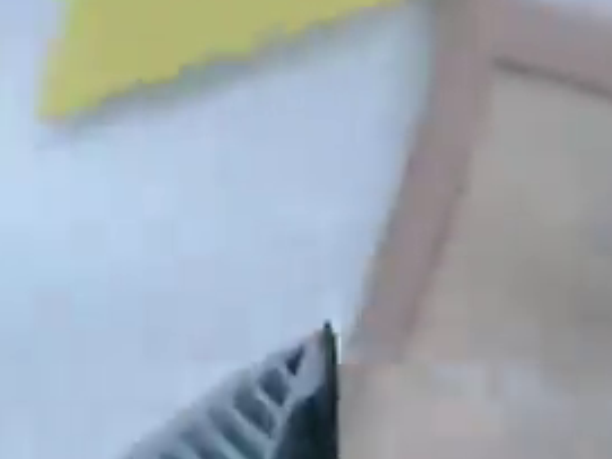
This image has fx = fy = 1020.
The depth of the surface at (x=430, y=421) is 21cm.
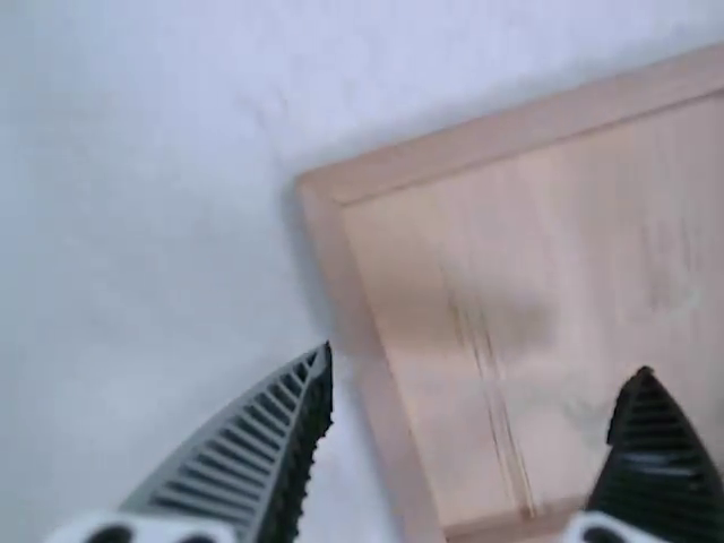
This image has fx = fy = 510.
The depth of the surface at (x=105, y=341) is 14cm.
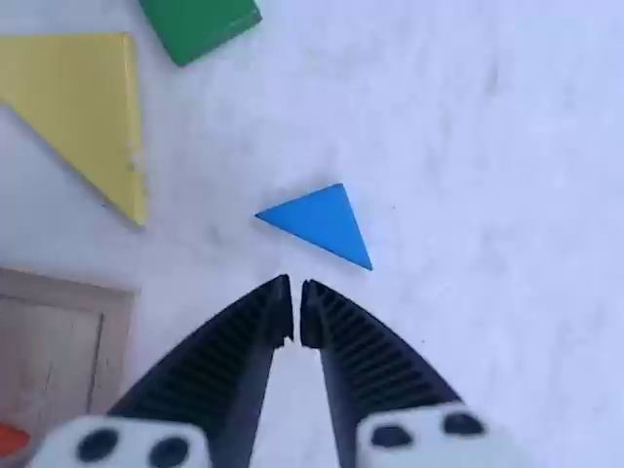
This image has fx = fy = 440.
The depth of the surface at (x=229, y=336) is 11cm.
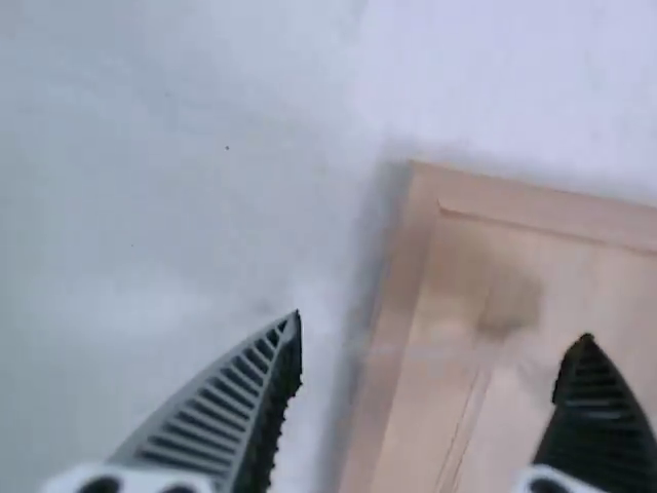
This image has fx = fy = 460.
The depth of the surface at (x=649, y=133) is 11cm.
